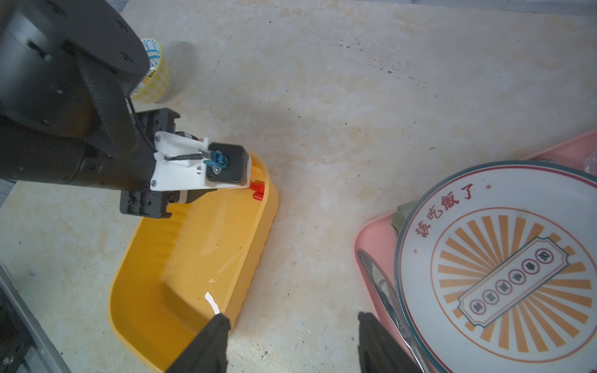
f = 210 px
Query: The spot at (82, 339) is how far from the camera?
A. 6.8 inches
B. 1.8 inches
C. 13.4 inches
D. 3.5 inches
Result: C. 13.4 inches
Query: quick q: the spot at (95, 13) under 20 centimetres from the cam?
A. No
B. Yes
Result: B. Yes
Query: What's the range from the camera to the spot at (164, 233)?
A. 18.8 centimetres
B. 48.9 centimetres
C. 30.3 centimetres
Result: C. 30.3 centimetres
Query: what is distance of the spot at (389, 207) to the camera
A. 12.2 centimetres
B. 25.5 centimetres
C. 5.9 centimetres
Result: B. 25.5 centimetres
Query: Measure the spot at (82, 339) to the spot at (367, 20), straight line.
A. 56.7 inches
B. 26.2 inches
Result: B. 26.2 inches
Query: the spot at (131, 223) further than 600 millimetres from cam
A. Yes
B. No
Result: B. No
